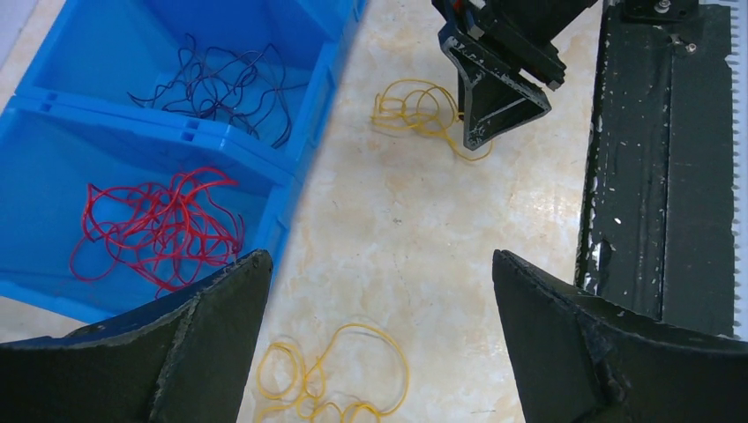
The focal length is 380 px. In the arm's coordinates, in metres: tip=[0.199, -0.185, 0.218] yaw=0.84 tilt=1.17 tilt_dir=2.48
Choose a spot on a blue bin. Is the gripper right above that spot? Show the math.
Blue bin: at (71, 147)
Where the gripper would land: (421, 299)
Gap right in the picture: about -0.320 m
Gap up in the picture: about 0.138 m
Picture right, in the arm's axes = (cos(yaw), sin(yaw)) = (cos(0.84), sin(0.84)) = (0.667, 0.745)
Picture up, in the arm's axes = (-sin(yaw), cos(yaw)) = (-0.745, 0.667)
Move = gap right * picture right + gap up * picture up = -0.320 * (0.667, 0.745) + 0.138 * (-0.745, 0.667) = (-0.316, -0.146) m
New position = tip + move = (0.199, -0.185) + (-0.316, -0.146) = (-0.117, -0.331) m
Length of the move = sqrt((-0.316)^2 + (-0.146)^2) = 0.348 m
Lined up (within 0.02 m)? 0.348 >= 0.02, so no
